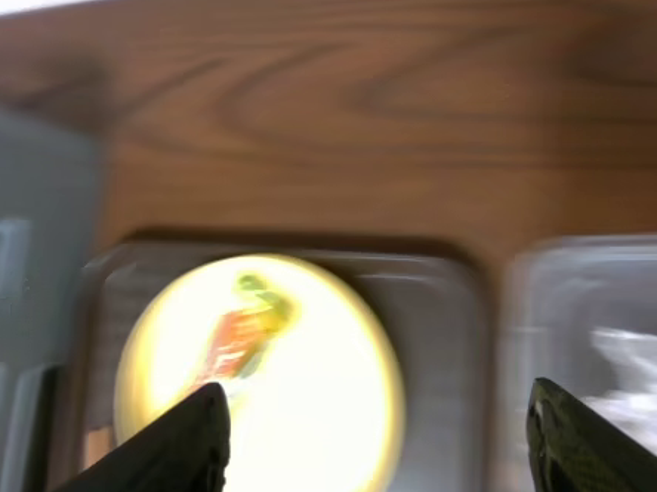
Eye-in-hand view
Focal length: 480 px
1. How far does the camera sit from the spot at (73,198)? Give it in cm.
About 37 centimeters.
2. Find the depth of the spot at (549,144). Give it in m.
About 0.28 meters.
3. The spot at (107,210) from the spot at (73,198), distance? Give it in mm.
About 25 millimeters.
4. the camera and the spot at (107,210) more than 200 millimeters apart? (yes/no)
Yes.
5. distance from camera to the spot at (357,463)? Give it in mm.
About 291 millimeters.
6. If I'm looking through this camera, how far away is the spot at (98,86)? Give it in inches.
About 16 inches.
